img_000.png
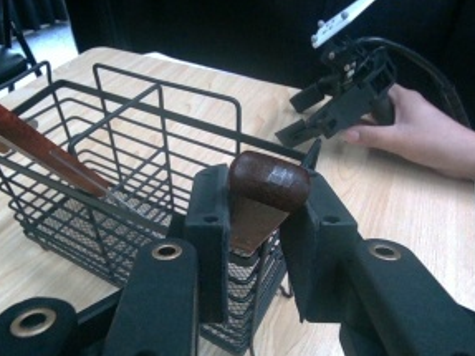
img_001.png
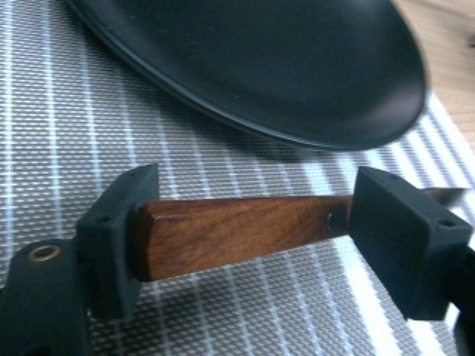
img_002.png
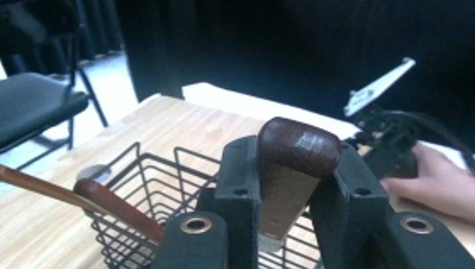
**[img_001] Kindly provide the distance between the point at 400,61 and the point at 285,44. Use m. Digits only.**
0.070

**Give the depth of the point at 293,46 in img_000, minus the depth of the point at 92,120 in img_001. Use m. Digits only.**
1.134

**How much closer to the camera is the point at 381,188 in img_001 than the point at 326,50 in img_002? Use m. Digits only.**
1.238

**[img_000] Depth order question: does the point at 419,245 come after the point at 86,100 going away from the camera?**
no

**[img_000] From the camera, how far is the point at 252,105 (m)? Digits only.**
0.494

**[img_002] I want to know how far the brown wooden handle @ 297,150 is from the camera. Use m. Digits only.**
0.085

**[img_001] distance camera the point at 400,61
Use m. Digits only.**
0.193

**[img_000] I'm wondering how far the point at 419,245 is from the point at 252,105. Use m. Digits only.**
0.274

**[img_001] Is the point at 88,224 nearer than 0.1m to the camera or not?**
yes

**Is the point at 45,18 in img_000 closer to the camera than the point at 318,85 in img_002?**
no

